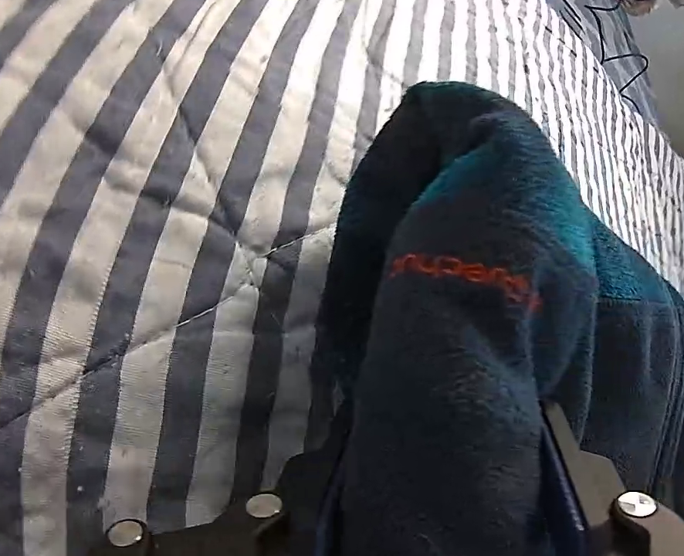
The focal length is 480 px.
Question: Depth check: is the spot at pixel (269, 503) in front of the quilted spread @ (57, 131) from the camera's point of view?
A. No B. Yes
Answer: B

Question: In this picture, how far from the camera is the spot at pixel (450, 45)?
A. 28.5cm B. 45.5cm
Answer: A

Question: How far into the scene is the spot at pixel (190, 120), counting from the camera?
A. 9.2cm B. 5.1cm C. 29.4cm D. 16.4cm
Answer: D

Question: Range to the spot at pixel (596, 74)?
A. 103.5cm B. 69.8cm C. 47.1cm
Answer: C

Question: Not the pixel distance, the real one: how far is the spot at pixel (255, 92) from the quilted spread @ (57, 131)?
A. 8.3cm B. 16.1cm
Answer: A

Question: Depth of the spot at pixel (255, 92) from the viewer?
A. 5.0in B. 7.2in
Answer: B

